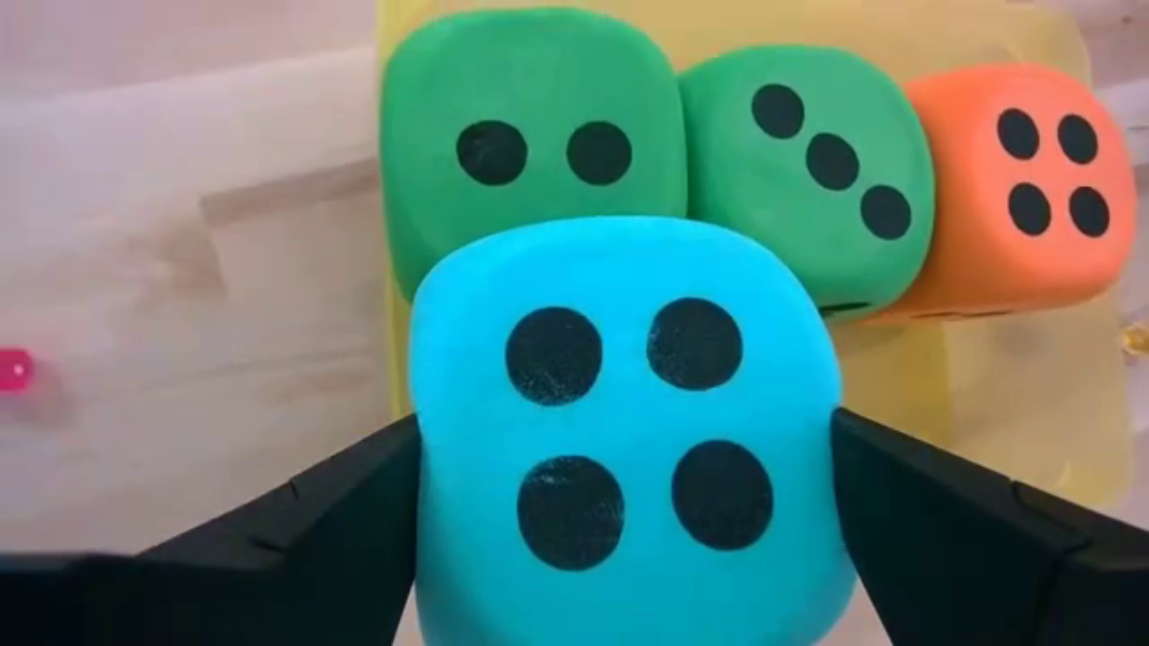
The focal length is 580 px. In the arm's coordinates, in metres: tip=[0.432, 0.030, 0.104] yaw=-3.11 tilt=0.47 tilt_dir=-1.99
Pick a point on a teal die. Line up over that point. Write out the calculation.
Teal die: at (625, 417)
Going straight down, the gripper lands at: (633, 429)
Error right in the image ≈ -0.006 m
Error up in the image ≈ 0.004 m
Image right, in the arm's axes = (cos(yaw), sin(yaw)) = (cos(-3.11), sin(-3.11)) = (-1.000, -0.032)
Image up, in the arm's axes = (-sin(yaw), cos(yaw)) = (0.032, -1.000)
Move = error right · image right + error up · image up = -0.006 · (-1.000, -0.032) + 0.004 · (0.032, -1.000) = (0.006, -0.004) m
Goal = tip + move = (0.432, 0.030) + (0.006, -0.004) = (0.438, 0.026) m
Distance to move = √(0.006² + (-0.004)²) = 0.007 m
Lined up before the move (within 0.02 m)? 0.007 < 0.02, so yes
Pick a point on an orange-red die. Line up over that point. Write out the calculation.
Orange-red die: at (1015, 180)
Going straight down, the gripper lands at: (633, 429)
Error right in the image ≈ 0.131 m
Error up in the image ≈ 0.068 m
Image right, in the arm's axes = (cos(yaw), sin(yaw)) = (cos(-3.11), sin(-3.11)) = (-1.000, -0.032)
Image up, in the arm's axes = (-sin(yaw), cos(yaw)) = (0.032, -1.000)
Move = error right · image right + error up · image up = 0.131 · (-1.000, -0.032) + 0.068 · (0.032, -1.000) = (-0.129, -0.072) m
Goal = tip + move = (0.432, 0.030) + (-0.129, -0.072) = (0.303, -0.042) m
Distance to move = √((-0.129)² + (-0.072)²) = 0.148 m
Lined up before the move (within 0.02 m)? 0.148 ≥ 0.02, so no
